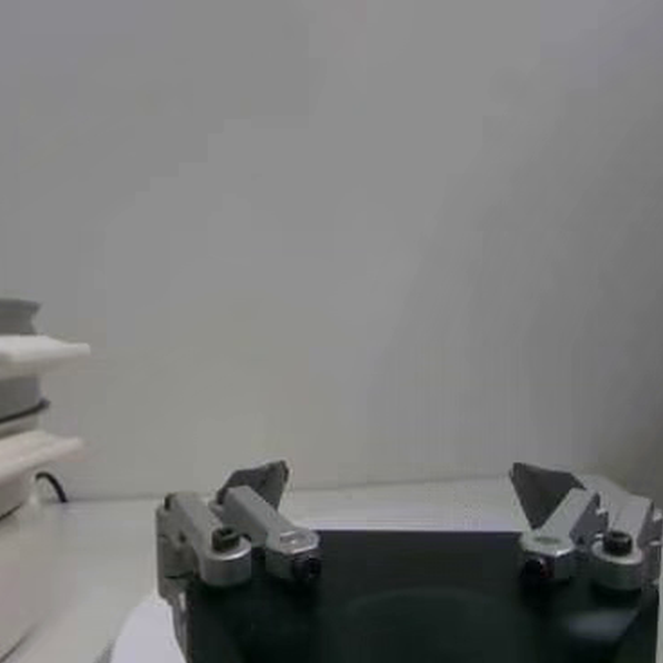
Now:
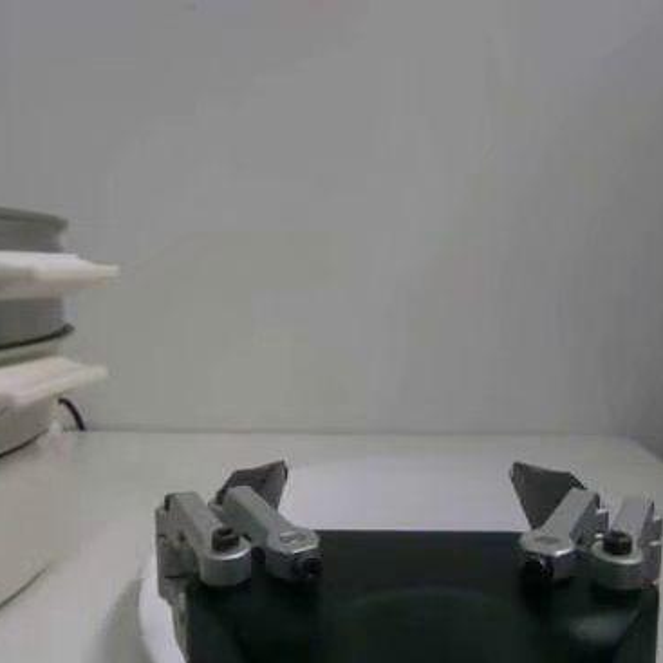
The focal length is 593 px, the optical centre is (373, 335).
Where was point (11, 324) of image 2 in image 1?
out of view
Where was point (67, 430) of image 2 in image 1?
[49, 503]
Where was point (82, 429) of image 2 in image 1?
[64, 501]
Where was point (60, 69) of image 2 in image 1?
[34, 158]
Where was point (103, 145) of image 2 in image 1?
[77, 225]
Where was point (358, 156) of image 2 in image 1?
[318, 221]
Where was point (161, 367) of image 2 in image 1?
[139, 434]
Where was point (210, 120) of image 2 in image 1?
[177, 196]
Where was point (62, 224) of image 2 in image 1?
[34, 308]
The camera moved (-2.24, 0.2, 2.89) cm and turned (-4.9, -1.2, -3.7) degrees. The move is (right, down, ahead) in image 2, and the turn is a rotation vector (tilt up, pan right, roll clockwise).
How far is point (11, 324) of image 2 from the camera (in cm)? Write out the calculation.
Same point in image 1: out of view, so can't triangulate
Estimated depth ≈ 30.9 cm
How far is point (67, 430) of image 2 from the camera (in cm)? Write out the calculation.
Same point in image 1: (49, 503)
Lens distortion: small
Without the rotation = (49, 503) rotated by (4.9, 1.2, 3.7) degrees = (63, 428)
Parallax in x = 63 − 67 = -4 px, too small to triangulate
Estimated depth ≈ 67.3 cm
